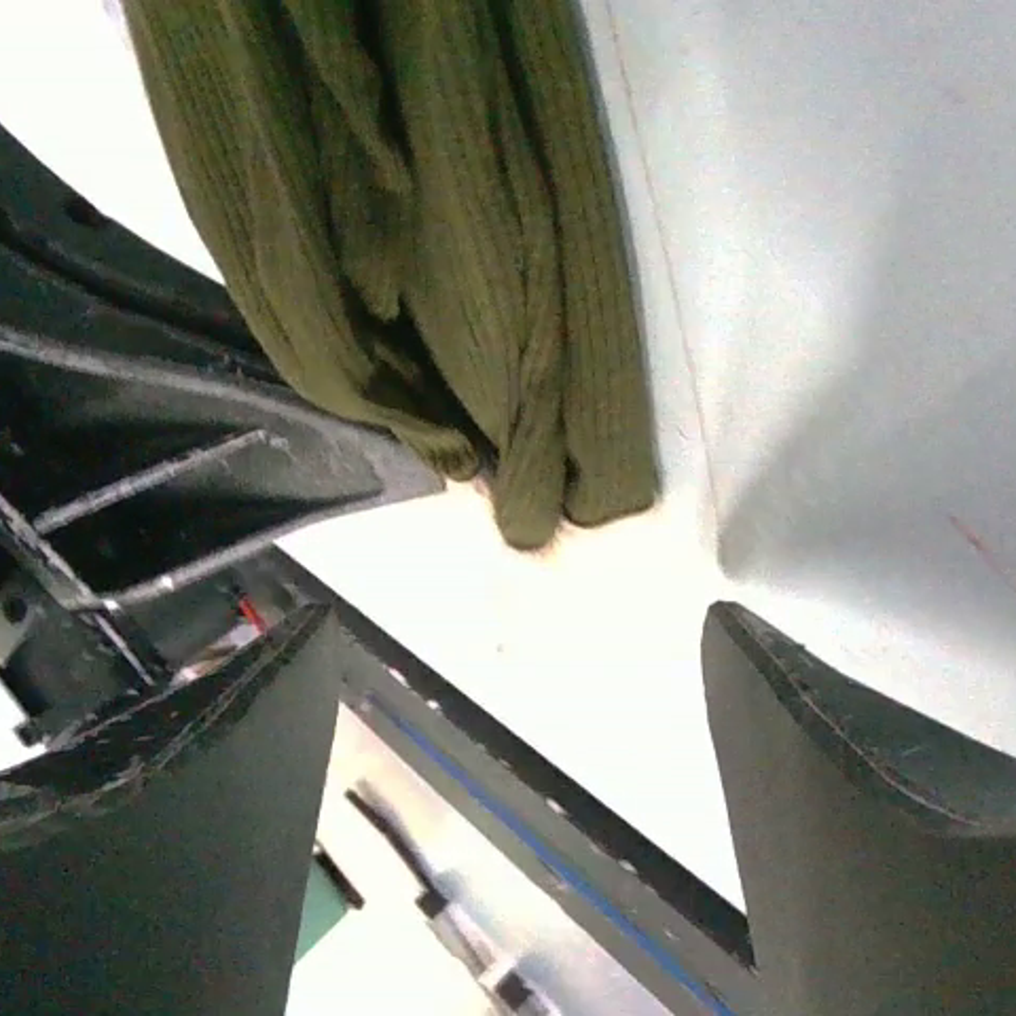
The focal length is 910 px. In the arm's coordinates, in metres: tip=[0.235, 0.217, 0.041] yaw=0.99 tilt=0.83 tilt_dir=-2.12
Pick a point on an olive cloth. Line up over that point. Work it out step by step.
Olive cloth: at (384, 132)
Spot straight below the gripper: (642, 522)
Gap right in the picture ≈ -0.037 m
Gap up in the picture ≈ 0.065 m
Picture right, in the arm's axes = (cos(yaw), sin(yaw)) = (cos(0.99), sin(0.99)) = (0.549, 0.836)
Picture up, in the arm's axes = (-sin(yaw), cos(yaw)) = (-0.836, 0.549)
Move = gap right × picture right + gap up × picture up = -0.037 × (0.549, 0.836) + 0.065 × (-0.836, 0.549) = (-0.075, 0.005) m
Target = tip + move = (0.235, 0.217) + (-0.075, 0.005) = (0.160, 0.222) m
Length of the move = √((-0.075)² + 0.005²) = 0.075 m
Lined up to begin with (within 0.02 m)? 0.075 ≥ 0.02, so no
